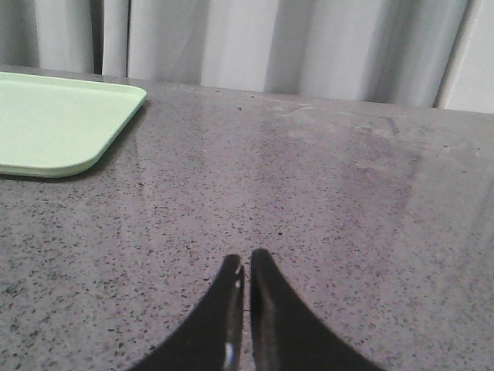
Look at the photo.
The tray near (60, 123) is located 14.5 inches from the end effector's fingertips.
